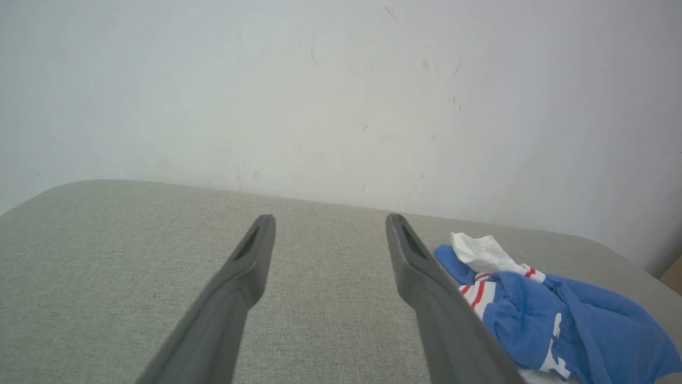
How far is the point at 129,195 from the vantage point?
39.4 cm

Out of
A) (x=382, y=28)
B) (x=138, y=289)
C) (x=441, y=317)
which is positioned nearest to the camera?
(x=441, y=317)

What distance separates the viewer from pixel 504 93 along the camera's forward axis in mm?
536

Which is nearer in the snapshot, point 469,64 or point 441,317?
point 441,317

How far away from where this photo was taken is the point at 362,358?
22.3 centimetres

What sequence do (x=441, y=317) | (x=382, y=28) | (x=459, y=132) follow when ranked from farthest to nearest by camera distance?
1. (x=459, y=132)
2. (x=382, y=28)
3. (x=441, y=317)

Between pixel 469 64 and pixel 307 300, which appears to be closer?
pixel 307 300

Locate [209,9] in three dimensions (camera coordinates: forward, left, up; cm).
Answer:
(42.4, 21.3, 29.5)

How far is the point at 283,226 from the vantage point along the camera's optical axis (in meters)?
0.375

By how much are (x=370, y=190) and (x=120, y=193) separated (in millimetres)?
447

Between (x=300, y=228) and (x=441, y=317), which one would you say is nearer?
(x=441, y=317)

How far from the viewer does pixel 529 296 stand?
0.244 m

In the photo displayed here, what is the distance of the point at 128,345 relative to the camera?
0.652 feet

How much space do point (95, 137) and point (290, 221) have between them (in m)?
0.435

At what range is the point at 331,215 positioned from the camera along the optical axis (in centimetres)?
43.4

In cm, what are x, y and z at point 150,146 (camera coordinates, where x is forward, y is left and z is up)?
(51.9, 37.0, 8.7)

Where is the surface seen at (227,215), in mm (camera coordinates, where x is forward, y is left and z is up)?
(380, 159, -33)

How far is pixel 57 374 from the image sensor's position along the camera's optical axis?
6.82 inches

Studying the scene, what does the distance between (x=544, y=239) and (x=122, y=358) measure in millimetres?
650

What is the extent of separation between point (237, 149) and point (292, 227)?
25.3cm

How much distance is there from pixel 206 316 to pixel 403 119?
53.3cm

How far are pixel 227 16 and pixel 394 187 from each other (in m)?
0.451

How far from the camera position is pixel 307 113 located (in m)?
0.519
